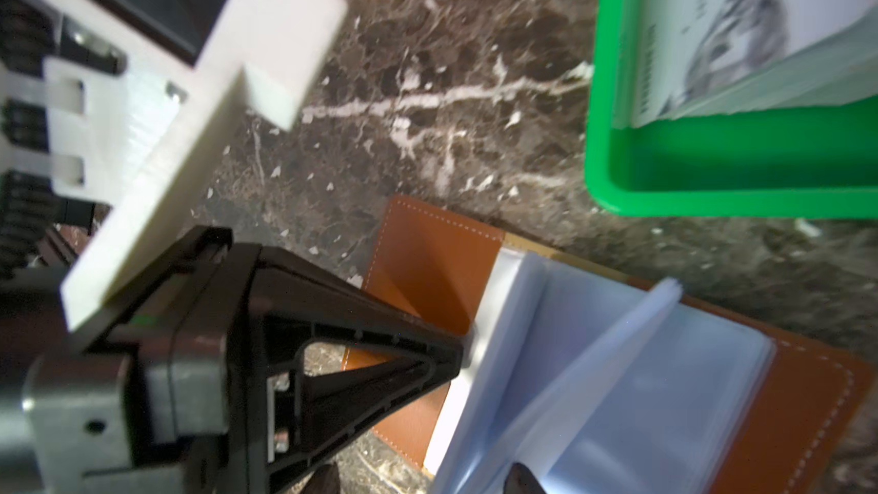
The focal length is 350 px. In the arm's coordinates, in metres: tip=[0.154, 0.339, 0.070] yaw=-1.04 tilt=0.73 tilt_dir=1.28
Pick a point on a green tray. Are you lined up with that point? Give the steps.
Green tray: pixel (810, 161)
Where the gripper would land if it went straight down: (471, 434)
Offset right in the image ≈ 0.096 m
Offset up in the image ≈ 0.083 m
Image right, in the arm's axes = (cos(yaw), sin(yaw)) = (cos(-1.04), sin(-1.04)) = (0.506, -0.862)
Image up, in the arm's axes = (-sin(yaw), cos(yaw)) = (0.862, 0.506)
Move = offset right × image right + offset up × image up = 0.096 × (0.506, -0.862) + 0.083 × (0.862, 0.506) = (0.120, -0.041) m
Target = tip + move = (0.154, 0.339) + (0.120, -0.041) = (0.274, 0.298) m
Distance to move = √(0.120² + (-0.041)²) = 0.127 m
Lined up (within 0.02 m)? 0.127 ≥ 0.02, so no
